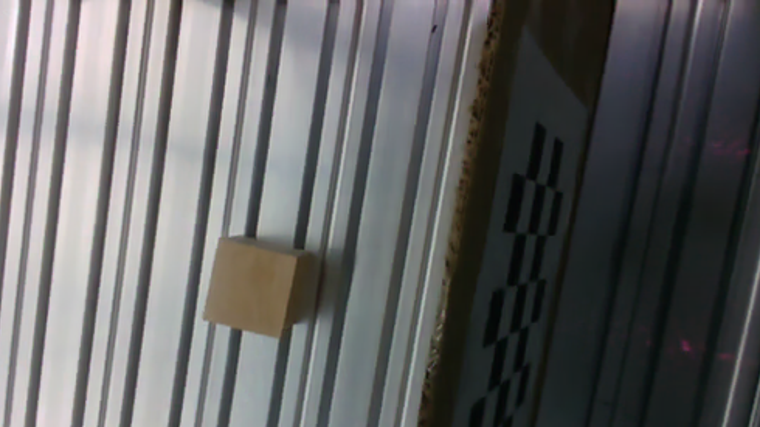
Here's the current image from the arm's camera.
I need the width of the wooden block.

The estimated width of the wooden block is 62 mm.

